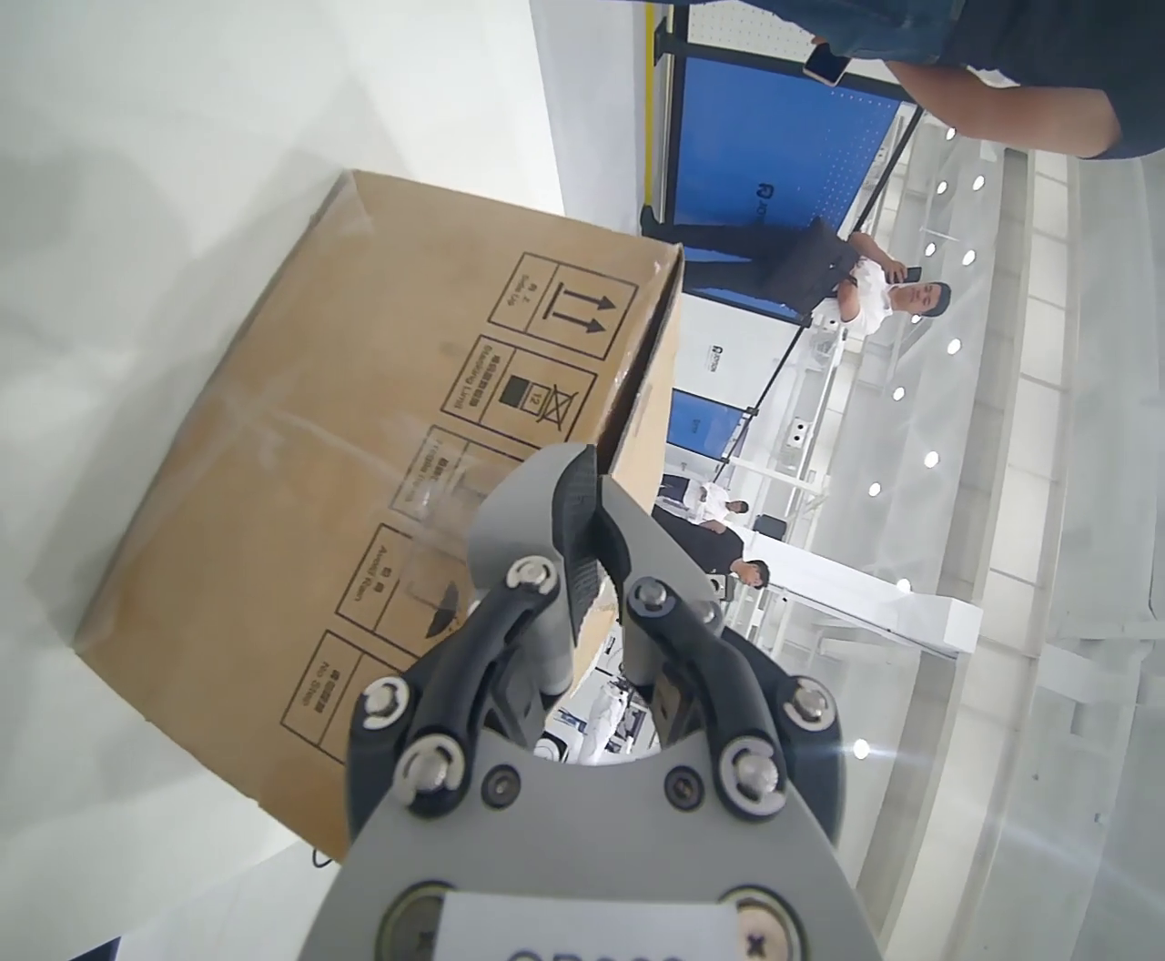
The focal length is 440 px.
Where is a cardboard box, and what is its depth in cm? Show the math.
Position in the image: (430, 338)
Edge pixels: (210, 767), (575, 223)
Apparent span = sqrt((575 - 210)^2 + (767 - 223)^2) = 655 px
True span ≈ 23.1 cm
Distance from the camera = focal length * true span / apparent span = 440 * 23.1 / 655 = 15.5 cm
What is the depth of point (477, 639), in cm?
7.7
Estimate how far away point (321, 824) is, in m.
0.124
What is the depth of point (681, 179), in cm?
227.4
